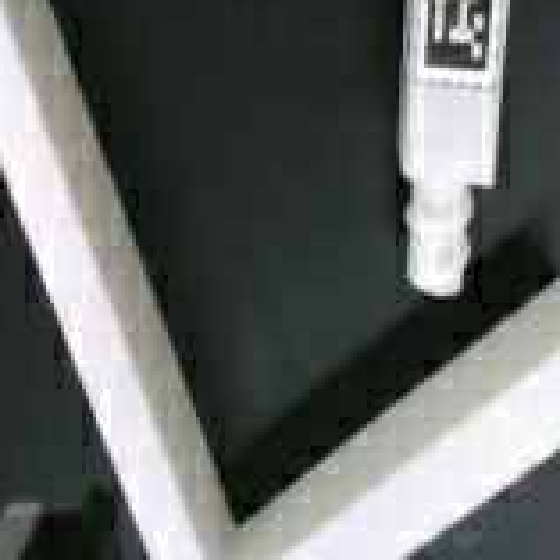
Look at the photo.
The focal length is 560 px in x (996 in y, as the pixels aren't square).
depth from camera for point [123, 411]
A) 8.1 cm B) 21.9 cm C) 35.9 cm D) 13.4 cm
B) 21.9 cm
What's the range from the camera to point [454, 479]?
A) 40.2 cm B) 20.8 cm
B) 20.8 cm
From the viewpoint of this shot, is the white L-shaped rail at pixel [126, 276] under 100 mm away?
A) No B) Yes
A) No
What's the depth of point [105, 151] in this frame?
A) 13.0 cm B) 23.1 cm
B) 23.1 cm
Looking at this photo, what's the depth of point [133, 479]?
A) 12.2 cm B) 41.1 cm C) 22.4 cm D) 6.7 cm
C) 22.4 cm
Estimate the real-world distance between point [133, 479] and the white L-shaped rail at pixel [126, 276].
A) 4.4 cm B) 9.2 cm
A) 4.4 cm
